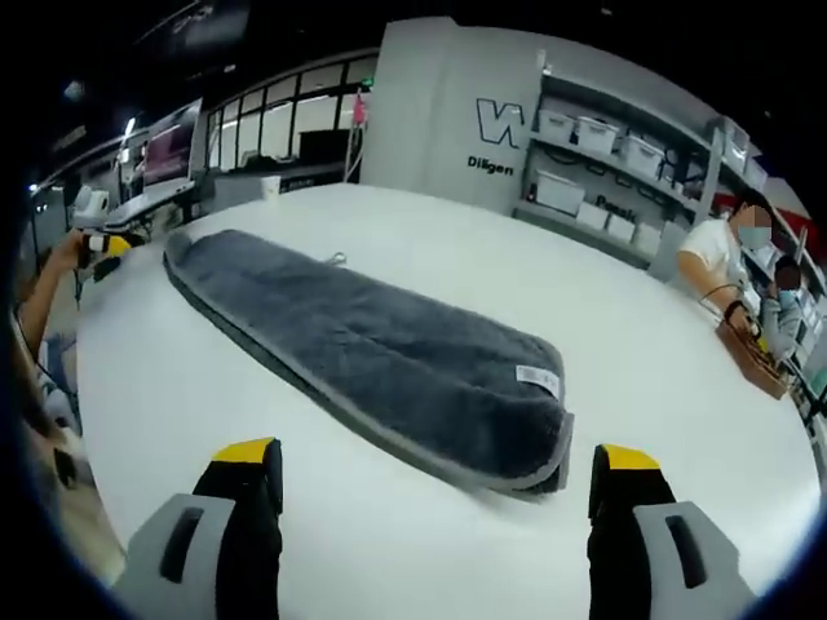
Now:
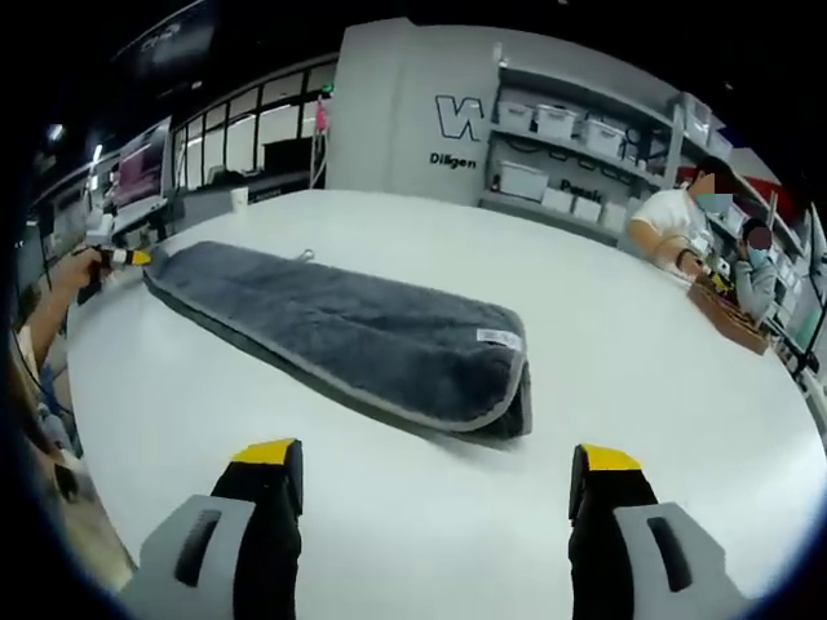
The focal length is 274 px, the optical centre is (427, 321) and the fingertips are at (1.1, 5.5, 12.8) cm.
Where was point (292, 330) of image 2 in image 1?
[318, 348]
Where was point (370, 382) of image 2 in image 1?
[402, 423]
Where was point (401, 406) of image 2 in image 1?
[434, 452]
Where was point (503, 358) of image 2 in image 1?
[552, 418]
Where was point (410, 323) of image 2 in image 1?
[445, 353]
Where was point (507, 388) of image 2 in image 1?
[554, 451]
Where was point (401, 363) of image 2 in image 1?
[436, 402]
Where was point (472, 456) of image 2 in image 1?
[501, 507]
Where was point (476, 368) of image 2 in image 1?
[518, 419]
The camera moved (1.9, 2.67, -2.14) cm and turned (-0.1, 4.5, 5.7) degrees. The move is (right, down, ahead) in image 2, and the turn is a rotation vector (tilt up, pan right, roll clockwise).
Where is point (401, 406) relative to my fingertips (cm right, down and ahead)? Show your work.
Same point in image 1: (434, 452)
Lens distortion: too large to triangulate
Depth by eye ≈ 19.0 cm
Right of the camera ≈ -1.9 cm
Down from the camera ≈ 6.1 cm
From the fingertips = (right, down, depth) − fingertips = (-1.9, 6.1, 19.0) − (1.1, 5.5, 12.8) = (-3.0, 0.6, 6.2) cm
Between the fingers? no
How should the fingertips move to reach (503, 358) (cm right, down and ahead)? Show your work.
Same point in image 1: (552, 418)
Lens distortion: too large to triangulate
Depth by eye ≈ 17.4 cm
Right of the camera ≈ 5.0 cm
Down from the camera ≈ 2.4 cm
From the fingertips = (right, down, depth) − fingertips = (5.0, 2.4, 17.4) − (1.1, 5.5, 12.8) = (3.9, -3.1, 4.6) cm
Between the fingers? no
